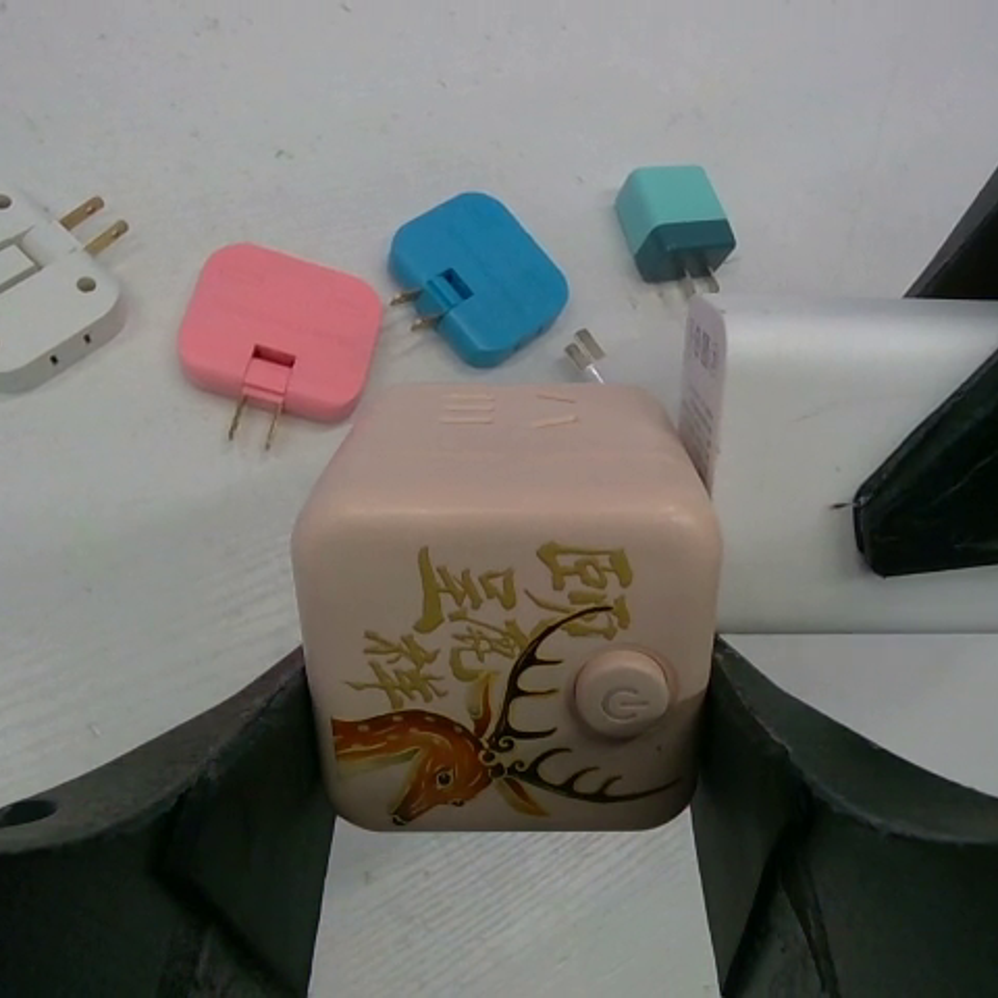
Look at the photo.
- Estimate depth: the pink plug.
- Approx. 28.7 cm.
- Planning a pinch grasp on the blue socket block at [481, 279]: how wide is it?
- Approx. 6.6 cm.
